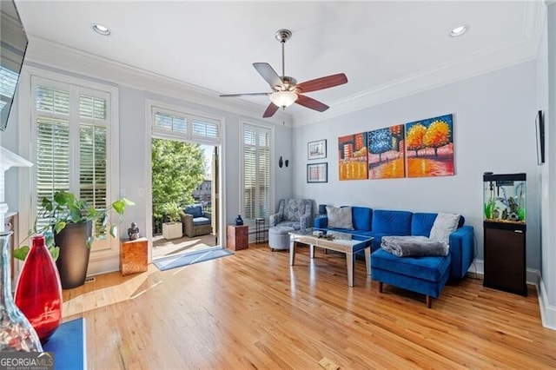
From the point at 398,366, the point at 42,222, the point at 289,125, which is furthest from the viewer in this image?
the point at 289,125

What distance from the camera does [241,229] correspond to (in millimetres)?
4816

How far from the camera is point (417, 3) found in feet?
7.72

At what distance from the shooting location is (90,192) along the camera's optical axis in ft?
11.3

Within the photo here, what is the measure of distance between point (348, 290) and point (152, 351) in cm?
209

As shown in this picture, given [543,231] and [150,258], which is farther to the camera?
[150,258]

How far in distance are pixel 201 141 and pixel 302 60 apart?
2349 mm

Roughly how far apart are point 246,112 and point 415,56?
318cm

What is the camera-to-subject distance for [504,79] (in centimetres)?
317

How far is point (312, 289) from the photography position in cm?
298

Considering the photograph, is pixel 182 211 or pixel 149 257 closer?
pixel 149 257

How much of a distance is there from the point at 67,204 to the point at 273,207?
370 cm

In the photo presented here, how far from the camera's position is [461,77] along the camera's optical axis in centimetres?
348

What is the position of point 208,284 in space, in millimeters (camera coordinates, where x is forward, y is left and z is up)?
(3162, 886, -1277)

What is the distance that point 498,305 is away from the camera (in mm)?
2545

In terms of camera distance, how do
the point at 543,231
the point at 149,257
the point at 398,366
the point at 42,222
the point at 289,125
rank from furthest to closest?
the point at 289,125 → the point at 149,257 → the point at 42,222 → the point at 543,231 → the point at 398,366

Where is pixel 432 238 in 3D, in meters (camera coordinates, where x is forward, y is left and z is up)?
(3.38, -2.12, -0.73)

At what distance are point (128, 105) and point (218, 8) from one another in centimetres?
224

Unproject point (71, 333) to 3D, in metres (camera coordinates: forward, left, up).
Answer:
(0.92, 0.77, -0.56)

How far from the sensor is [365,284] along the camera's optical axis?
3123mm

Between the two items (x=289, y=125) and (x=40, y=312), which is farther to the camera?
(x=289, y=125)

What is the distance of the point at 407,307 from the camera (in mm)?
2512

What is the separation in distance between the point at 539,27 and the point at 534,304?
2.91 meters
